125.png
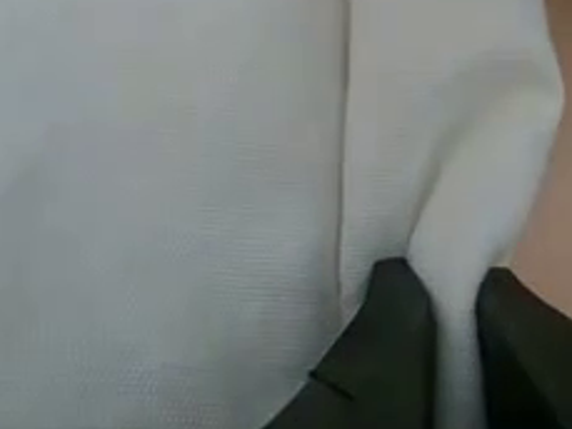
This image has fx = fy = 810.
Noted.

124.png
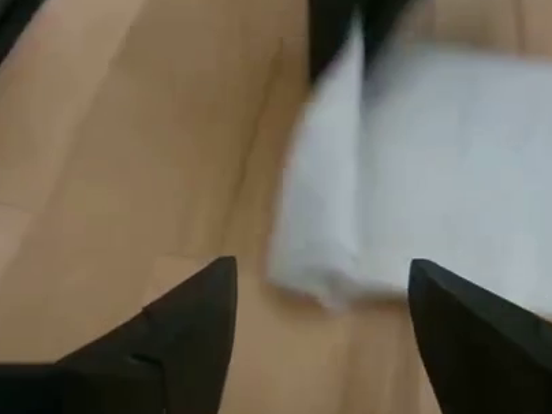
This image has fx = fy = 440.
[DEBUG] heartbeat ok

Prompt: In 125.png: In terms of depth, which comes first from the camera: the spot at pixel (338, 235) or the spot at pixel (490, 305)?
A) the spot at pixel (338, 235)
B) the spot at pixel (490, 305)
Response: B)

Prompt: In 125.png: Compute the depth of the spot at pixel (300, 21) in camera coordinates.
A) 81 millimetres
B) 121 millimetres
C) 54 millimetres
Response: B)

